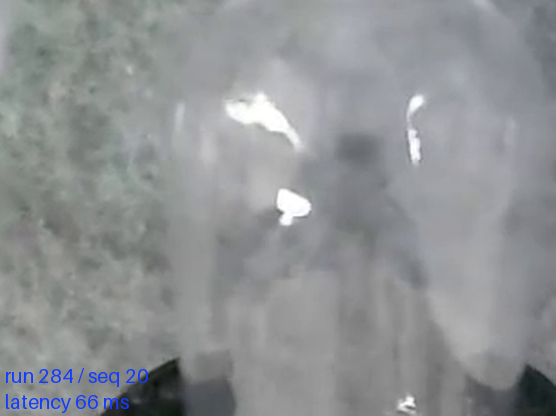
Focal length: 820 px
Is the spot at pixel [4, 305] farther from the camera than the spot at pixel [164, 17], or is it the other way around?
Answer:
It's the spot at pixel [4, 305].
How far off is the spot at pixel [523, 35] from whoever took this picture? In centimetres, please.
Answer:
About 10.0 centimetres from the camera.
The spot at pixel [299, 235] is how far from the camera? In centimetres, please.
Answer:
Its depth is about 11.2 centimetres.
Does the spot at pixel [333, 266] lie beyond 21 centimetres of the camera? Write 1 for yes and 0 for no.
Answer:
0
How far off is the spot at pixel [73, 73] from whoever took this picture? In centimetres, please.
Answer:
The spot at pixel [73, 73] sits about 11.8 centimetres away.
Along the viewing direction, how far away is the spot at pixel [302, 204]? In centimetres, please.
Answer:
It's 11.0 centimetres away.
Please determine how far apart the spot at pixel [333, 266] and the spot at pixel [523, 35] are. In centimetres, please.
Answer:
approx 3.9 centimetres
